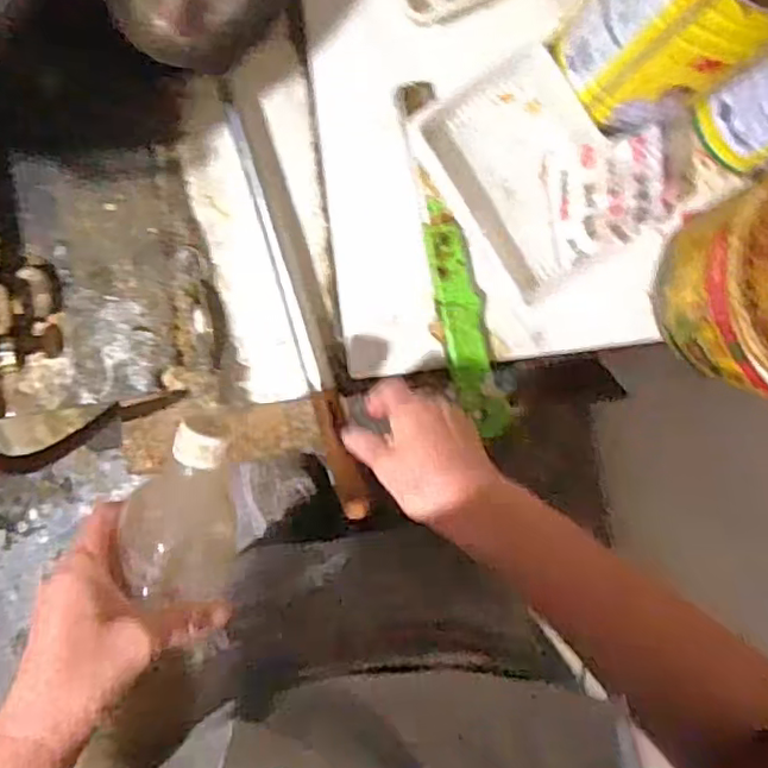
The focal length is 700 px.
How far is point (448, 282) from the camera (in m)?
0.575
